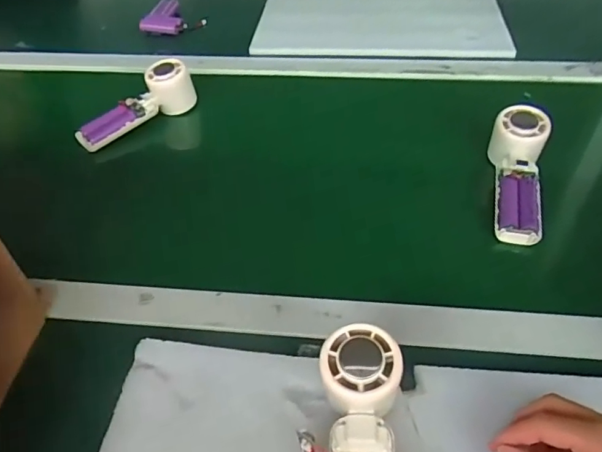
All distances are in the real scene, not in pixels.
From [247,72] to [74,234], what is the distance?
1.111 ft

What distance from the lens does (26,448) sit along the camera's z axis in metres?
0.356

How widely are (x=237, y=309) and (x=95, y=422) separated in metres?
0.142

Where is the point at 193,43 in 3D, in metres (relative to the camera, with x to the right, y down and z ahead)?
(-0.181, -0.307, 0.828)

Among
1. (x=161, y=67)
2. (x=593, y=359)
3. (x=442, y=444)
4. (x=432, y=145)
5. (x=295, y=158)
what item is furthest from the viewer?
(x=295, y=158)

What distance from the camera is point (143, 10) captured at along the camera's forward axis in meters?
0.900

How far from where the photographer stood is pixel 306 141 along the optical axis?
2.862 ft

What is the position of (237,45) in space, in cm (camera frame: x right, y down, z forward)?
(-10.2, -29.0, 78.8)

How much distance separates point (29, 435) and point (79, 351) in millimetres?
68

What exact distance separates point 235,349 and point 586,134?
660mm

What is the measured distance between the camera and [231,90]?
889 mm

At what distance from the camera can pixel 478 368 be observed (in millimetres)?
395

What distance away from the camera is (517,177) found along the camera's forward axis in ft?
1.695

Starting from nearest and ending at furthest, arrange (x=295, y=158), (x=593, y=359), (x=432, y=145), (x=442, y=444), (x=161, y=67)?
(x=442, y=444) < (x=593, y=359) < (x=161, y=67) < (x=432, y=145) < (x=295, y=158)

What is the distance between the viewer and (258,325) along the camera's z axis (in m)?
0.426

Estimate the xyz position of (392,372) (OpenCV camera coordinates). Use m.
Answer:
(0.061, 0.098, 0.330)

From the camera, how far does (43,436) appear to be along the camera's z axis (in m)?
0.361

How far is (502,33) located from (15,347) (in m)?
0.757

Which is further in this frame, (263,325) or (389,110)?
(389,110)

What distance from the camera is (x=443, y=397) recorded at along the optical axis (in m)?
0.375

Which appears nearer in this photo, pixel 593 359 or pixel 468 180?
pixel 593 359

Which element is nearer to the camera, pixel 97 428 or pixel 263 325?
pixel 97 428

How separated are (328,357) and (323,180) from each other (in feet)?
1.842
